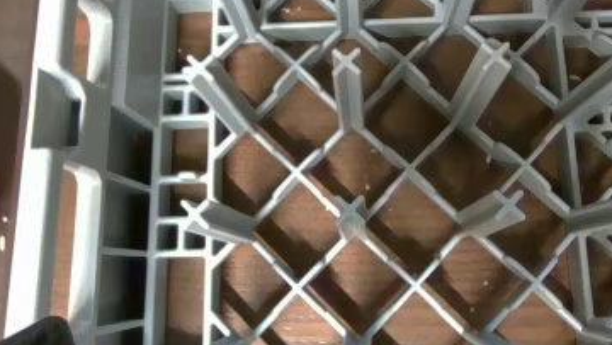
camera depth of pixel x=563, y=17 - 0.264 m.
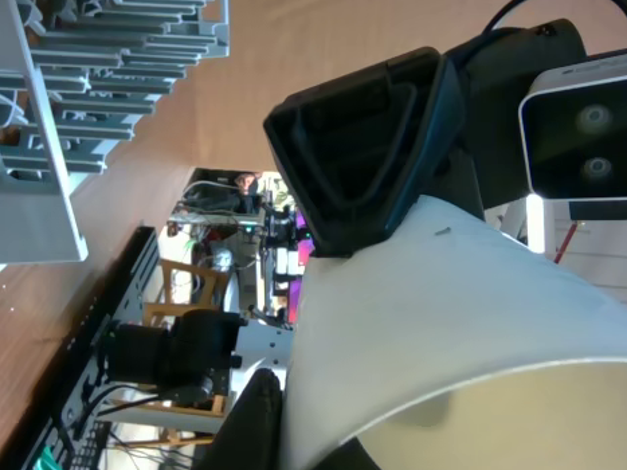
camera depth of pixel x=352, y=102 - 0.142 m.
